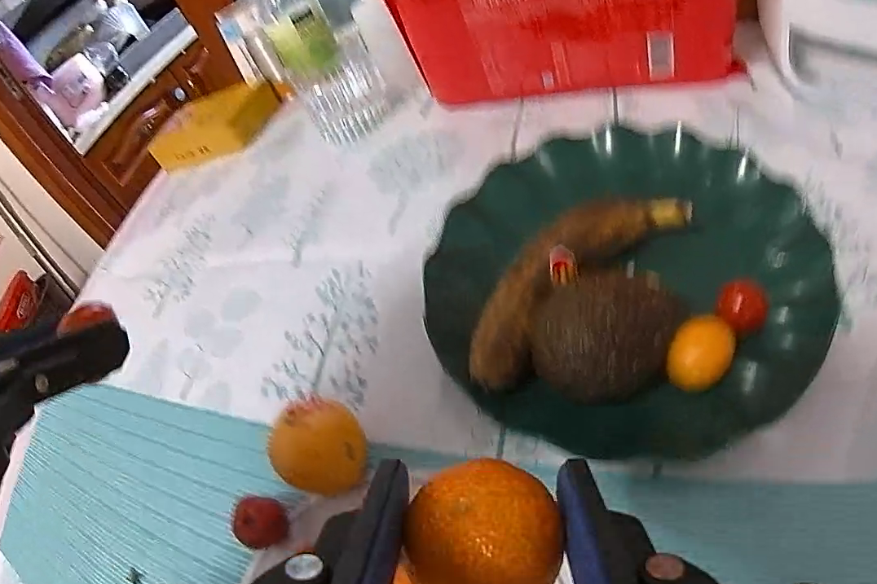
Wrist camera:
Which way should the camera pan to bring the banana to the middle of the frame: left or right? right
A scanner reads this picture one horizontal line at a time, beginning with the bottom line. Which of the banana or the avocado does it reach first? the avocado
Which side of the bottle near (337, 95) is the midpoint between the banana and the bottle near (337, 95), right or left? right
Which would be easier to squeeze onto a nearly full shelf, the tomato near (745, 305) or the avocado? the tomato
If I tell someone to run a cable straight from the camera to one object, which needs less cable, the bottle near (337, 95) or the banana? the banana
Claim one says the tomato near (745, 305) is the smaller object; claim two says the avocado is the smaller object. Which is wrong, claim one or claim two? claim two
